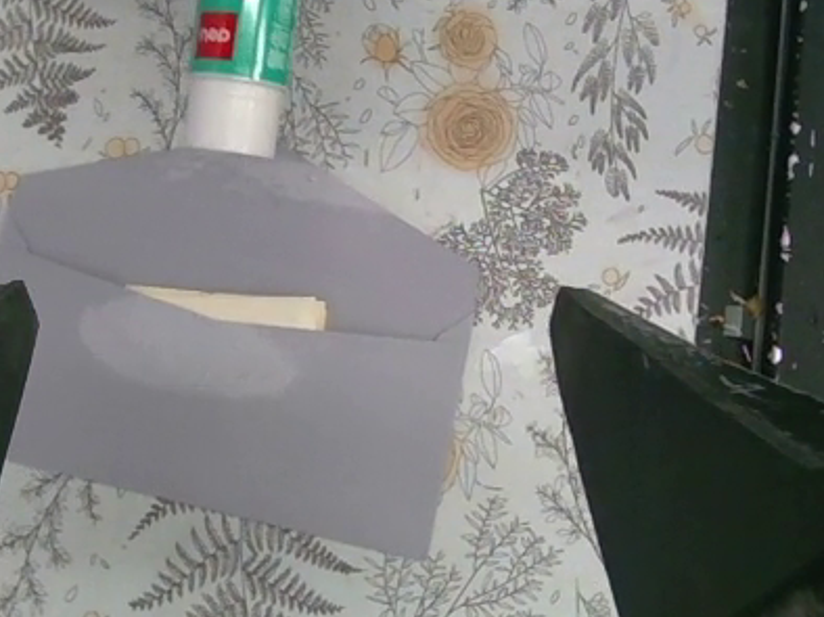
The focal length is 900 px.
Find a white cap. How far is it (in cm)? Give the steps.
Position in the image: (235, 103)
Opposite edges: (186, 109), (280, 121)
Span in pixels = √((280 − 186)² + (121 − 109)²) = 95 px
Real span ≈ 1.7 cm
Depth = focal length × real span ÷ span in pixels = 900 × 1.7 ÷ 95 = 16.1 cm
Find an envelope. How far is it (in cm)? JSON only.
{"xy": [270, 425], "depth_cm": 39.8}
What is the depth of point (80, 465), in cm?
40.4
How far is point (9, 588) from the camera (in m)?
0.399
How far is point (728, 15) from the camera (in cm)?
41.0
